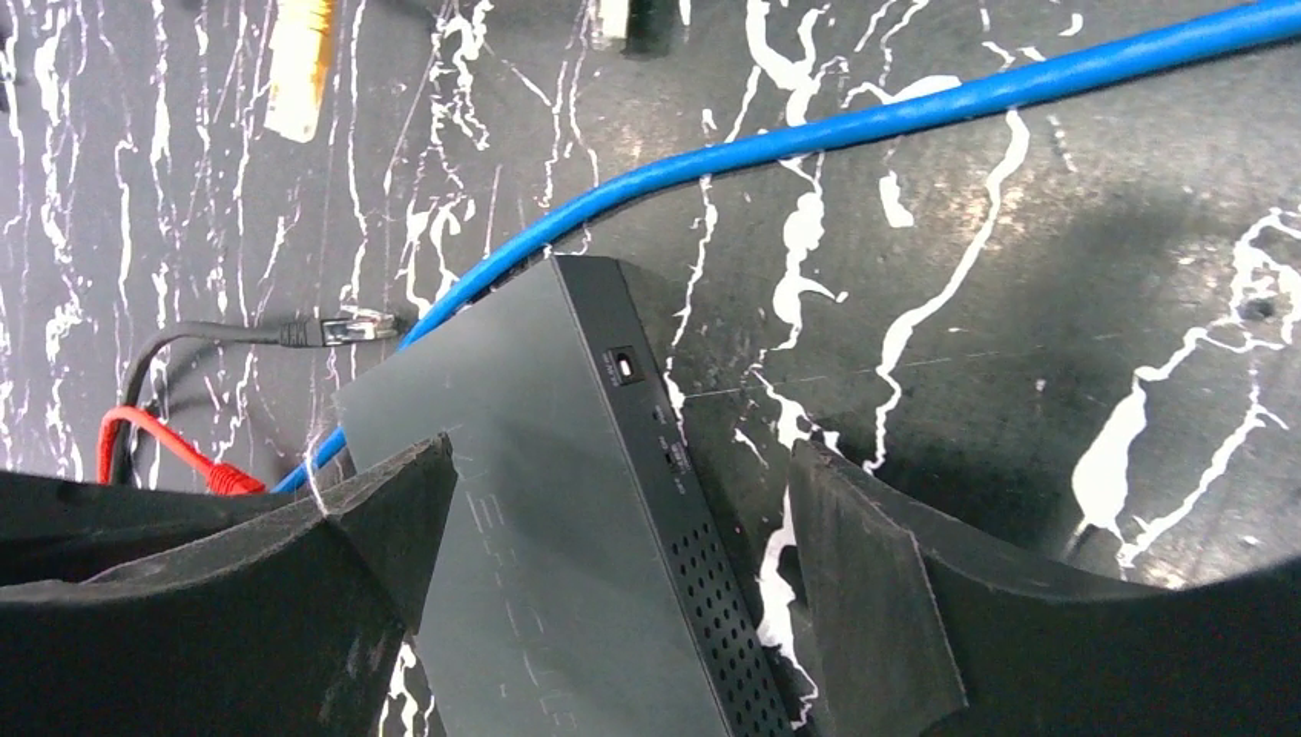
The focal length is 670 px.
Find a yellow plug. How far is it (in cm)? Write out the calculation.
Location: (299, 31)
Endpoints: (270, 68), (327, 72)
Span in pixels = √((327 − 270)² + (72 − 68)²) = 57 px
Real span ≈ 1.5 cm
Depth = focal length × real span / span in pixels = 670 × 1.5 / 57 = 17.6 cm
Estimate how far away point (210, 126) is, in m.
0.270
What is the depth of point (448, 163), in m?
0.201
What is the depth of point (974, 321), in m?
0.131
